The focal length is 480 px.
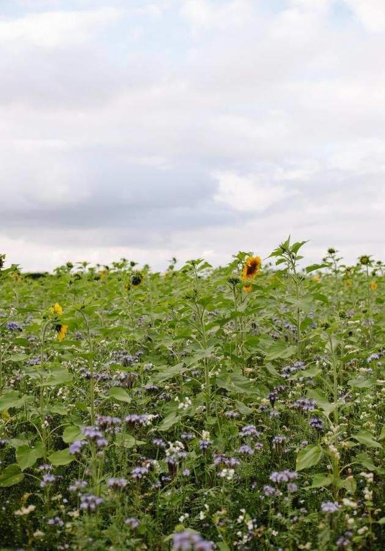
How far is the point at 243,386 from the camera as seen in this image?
4.21 meters

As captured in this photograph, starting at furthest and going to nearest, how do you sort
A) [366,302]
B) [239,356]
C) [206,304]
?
1. [366,302]
2. [239,356]
3. [206,304]

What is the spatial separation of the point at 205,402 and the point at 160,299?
6.88 ft

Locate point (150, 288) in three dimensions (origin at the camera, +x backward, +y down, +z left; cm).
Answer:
(-782, 21, 68)

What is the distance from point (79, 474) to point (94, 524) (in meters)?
0.53

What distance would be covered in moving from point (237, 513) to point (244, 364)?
1.75m

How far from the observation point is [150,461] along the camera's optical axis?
141 inches

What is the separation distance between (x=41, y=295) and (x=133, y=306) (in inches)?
220

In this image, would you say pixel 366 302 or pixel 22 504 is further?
pixel 366 302

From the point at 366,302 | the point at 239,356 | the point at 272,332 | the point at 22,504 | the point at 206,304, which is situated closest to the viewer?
the point at 22,504

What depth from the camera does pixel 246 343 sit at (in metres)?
4.80

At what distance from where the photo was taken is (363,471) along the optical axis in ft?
13.0

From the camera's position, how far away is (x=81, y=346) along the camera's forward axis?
407 centimetres

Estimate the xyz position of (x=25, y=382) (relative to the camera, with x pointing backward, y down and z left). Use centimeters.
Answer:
(-600, 135, 209)

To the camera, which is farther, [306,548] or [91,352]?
[91,352]

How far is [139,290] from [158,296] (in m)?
0.33

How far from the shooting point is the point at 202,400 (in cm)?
433

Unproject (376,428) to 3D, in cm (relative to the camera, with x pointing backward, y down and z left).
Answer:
(-477, 152, -184)

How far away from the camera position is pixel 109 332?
3.49 m

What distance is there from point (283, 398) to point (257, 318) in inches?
42.9

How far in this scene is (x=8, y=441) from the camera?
147 inches

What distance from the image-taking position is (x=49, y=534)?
2.94 m

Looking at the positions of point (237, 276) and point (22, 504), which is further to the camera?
point (237, 276)
